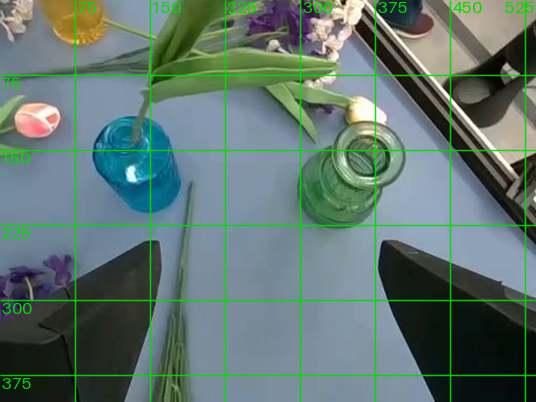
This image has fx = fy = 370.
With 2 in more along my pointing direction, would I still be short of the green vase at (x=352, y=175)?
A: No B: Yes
B: Yes
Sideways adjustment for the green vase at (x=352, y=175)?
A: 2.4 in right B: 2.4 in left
A: 2.4 in right
